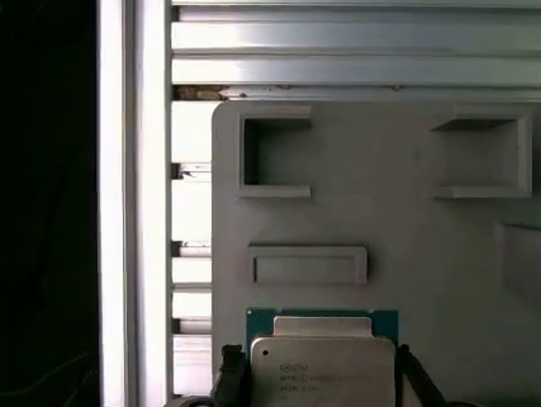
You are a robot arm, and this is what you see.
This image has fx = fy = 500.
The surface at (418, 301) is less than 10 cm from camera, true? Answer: No.
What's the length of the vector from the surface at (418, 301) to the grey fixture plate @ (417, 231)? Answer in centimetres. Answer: Just about 3.5 cm.
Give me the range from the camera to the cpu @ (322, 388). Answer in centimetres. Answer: Maybe 14.6 cm.
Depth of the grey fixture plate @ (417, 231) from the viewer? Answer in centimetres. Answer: Somewhere near 24.7 cm.
